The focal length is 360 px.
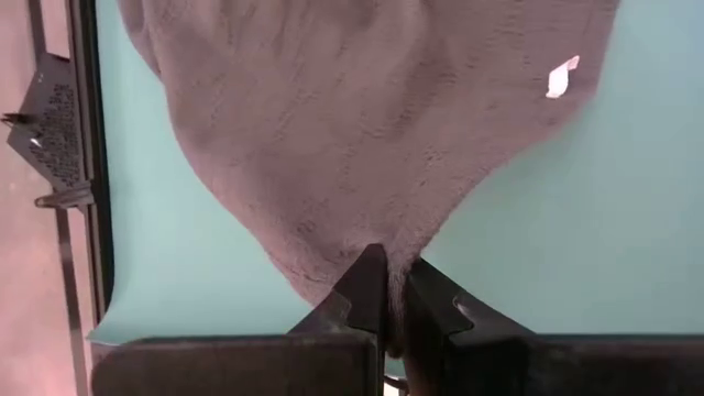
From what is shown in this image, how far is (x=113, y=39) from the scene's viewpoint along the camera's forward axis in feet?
1.248

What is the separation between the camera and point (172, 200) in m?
0.380

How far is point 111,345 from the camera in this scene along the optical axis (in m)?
0.403

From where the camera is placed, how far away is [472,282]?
0.300 m

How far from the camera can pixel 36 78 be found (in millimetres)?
760

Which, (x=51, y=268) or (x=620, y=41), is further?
(x=51, y=268)

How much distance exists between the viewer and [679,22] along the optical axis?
0.242m

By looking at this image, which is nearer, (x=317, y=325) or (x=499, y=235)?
(x=317, y=325)

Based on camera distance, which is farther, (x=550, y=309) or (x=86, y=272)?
(x=86, y=272)

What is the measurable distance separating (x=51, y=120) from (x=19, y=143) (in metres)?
0.122

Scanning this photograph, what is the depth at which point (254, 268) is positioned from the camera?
35.2 centimetres

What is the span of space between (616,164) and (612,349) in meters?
0.282

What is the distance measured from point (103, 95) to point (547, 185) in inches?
17.98

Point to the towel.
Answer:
(363, 165)

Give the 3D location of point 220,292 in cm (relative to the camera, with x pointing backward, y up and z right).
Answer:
(-36.5, -9.3, -13.8)

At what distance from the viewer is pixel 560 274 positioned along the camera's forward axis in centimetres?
27.9

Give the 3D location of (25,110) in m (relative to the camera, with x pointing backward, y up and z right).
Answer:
(-0.782, 0.202, -0.731)

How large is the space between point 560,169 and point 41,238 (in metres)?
2.077
